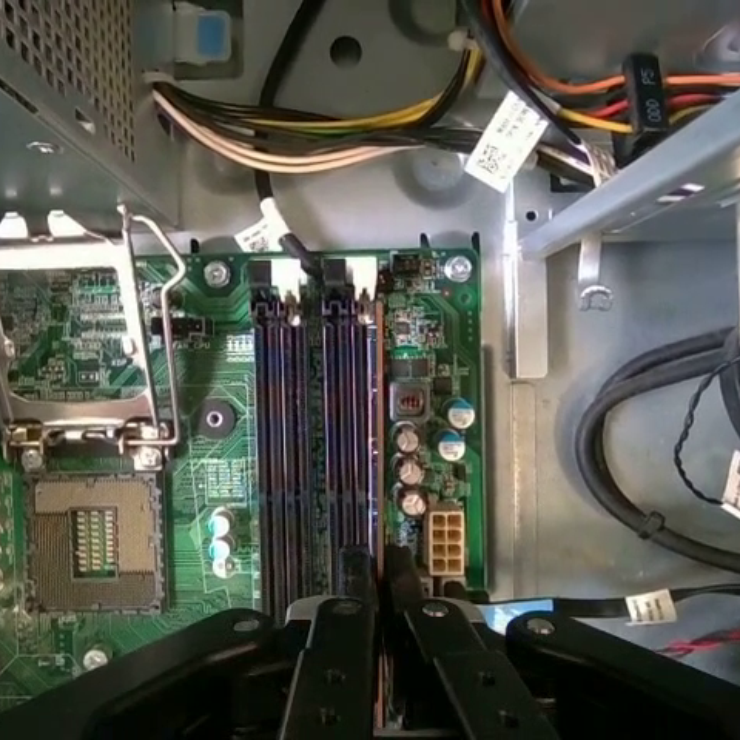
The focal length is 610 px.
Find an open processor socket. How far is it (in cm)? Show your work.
Position in the image: (87, 541)
Opposite edges: (93, 474), (95, 609)
Apparent span = sqrt((95 - 93)**2 + (609 - 474)**2) = 135 px
Physical span ~ 4.1 cm
Depth = focal length * physical span / apparent span = 610 * 4.1 / 135 = 18.5 cm
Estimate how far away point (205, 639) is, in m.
0.099
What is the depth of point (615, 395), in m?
0.189
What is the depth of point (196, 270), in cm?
18.3
